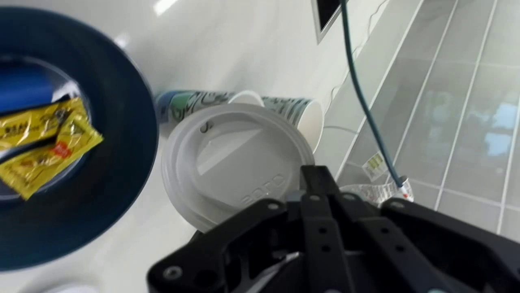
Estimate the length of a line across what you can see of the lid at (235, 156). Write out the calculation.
Real size: about 8.6 cm
Edge pixels: (164, 187), (298, 130)
Apparent size = sqrt((298 - 164)^2 + (187 - 130)^2) = 146 px
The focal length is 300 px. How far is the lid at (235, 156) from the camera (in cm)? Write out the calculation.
Distance = focal length * real size / apparent size = 300 * 8.6 / 146 = 17.7 cm
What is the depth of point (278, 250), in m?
0.123
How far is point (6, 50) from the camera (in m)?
0.217
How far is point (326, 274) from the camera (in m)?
0.076
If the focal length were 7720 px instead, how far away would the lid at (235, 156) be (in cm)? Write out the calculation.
Distance = focal length * real size / apparent size = 7720 * 8.6 / 146 = 454.7 cm
